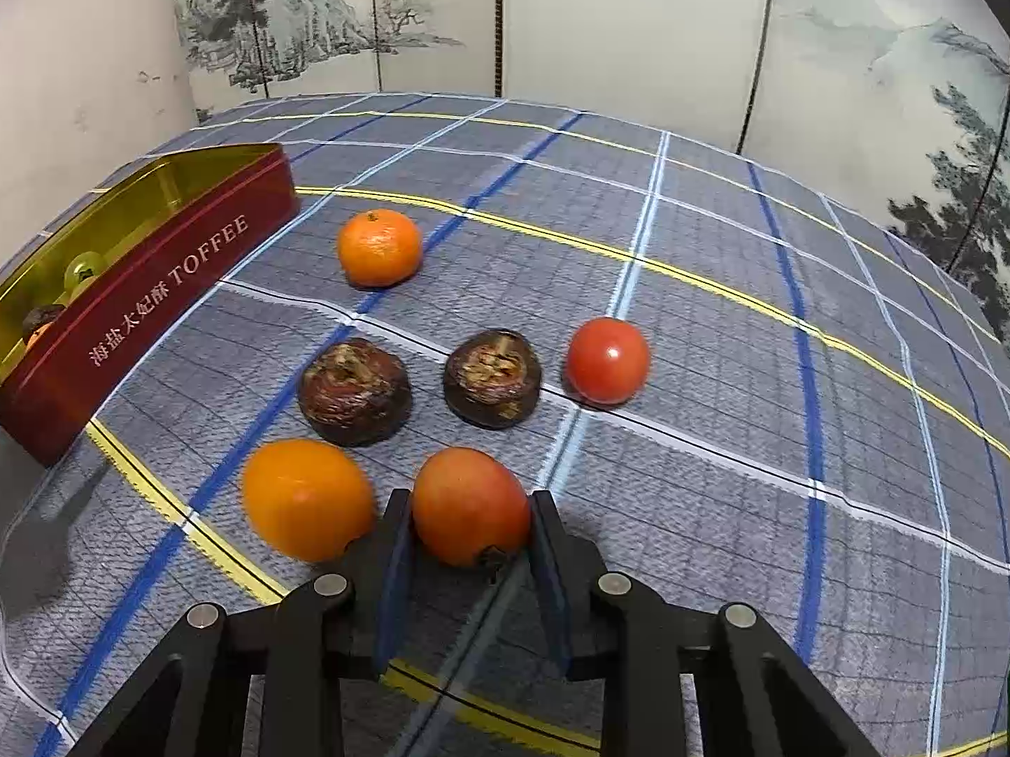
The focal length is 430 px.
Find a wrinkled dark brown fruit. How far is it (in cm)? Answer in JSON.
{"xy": [353, 395], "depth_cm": 13.3}
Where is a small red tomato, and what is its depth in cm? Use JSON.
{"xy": [610, 358], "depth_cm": 13.8}
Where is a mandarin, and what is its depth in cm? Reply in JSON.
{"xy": [306, 497], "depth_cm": 10.2}
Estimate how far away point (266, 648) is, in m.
0.063
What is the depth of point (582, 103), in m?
0.689
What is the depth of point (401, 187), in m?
0.276
